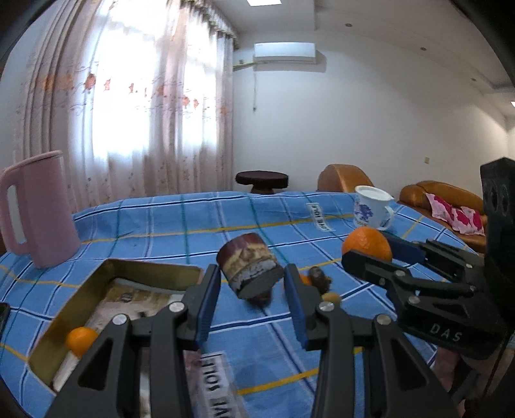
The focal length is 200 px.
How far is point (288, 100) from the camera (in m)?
2.16
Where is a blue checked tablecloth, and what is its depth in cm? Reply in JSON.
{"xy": [180, 225], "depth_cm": 39.3}
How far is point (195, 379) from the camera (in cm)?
12.6
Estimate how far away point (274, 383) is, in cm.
12.6
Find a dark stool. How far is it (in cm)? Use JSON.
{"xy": [261, 179], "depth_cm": 204.6}
